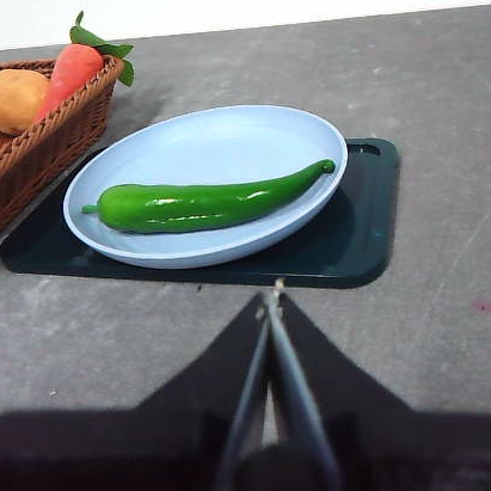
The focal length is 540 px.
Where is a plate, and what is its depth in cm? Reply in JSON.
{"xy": [240, 143], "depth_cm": 43.6}
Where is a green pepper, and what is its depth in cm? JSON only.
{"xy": [147, 209], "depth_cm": 34.2}
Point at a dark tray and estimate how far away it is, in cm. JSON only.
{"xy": [341, 251], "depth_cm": 32.1}
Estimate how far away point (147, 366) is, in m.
0.28
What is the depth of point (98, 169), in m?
0.41
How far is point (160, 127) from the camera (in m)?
0.44
